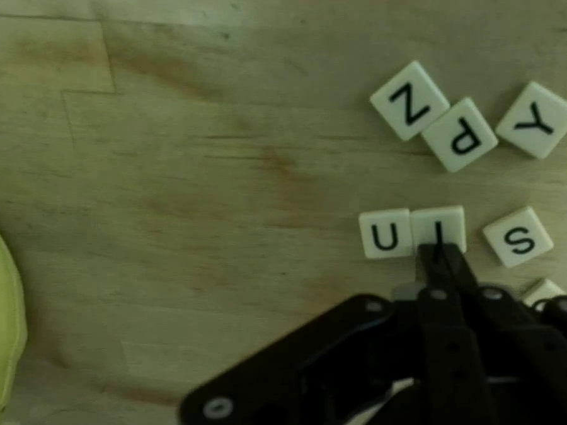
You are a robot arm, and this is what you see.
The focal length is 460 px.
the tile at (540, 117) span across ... 1.9 cm
